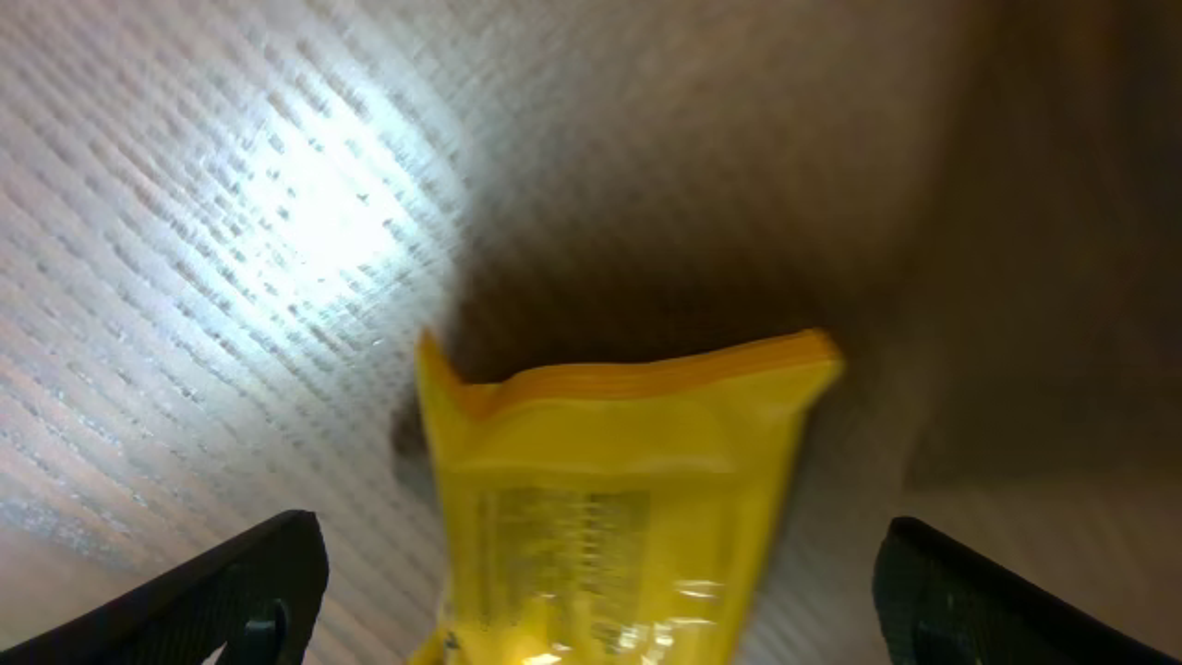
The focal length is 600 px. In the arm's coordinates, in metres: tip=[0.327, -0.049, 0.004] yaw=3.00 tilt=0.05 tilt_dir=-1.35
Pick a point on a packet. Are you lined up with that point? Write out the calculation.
Packet: pixel (614, 464)
Going straight down, the gripper lands at: (589, 545)
Offset right in the picture: about 0.004 m
Offset up in the picture: about 0.023 m
Picture right, in the arm's axes = (cos(yaw), sin(yaw)) = (cos(3.00), sin(3.00)) = (-0.990, 0.141)
Picture up, in the arm's axes = (-sin(yaw), cos(yaw)) = (-0.141, -0.990)
Move = offset right * picture right + offset up * picture up = 0.004 * (-0.990, 0.141) + 0.023 * (-0.141, -0.990) = (-0.007, -0.022) m
Goal = tip + move = (0.327, -0.049) + (-0.007, -0.022) = (0.320, -0.071) m
Length of the move = sqrt((-0.007)^2 + (-0.022)^2) = 0.023 m
Lined up (within 0.02 m)? 0.023 >= 0.02, so no
